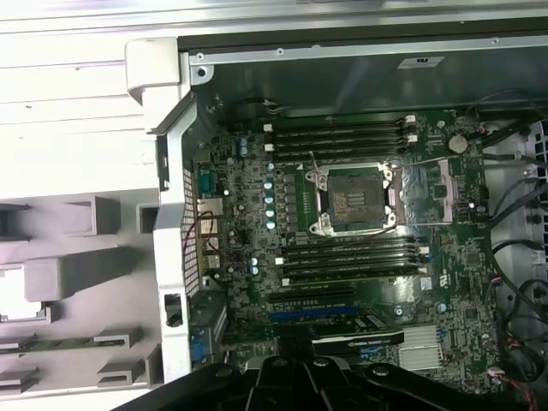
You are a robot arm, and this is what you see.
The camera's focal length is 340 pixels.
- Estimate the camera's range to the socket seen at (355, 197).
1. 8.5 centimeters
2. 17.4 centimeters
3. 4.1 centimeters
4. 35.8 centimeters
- 4
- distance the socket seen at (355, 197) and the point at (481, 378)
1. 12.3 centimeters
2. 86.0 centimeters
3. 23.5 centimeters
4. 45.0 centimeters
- 3
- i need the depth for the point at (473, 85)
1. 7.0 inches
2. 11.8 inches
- 2
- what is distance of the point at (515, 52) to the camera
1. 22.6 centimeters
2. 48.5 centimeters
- 1
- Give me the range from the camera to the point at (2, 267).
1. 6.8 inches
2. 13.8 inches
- 2
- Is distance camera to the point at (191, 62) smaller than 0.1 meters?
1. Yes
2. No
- 2
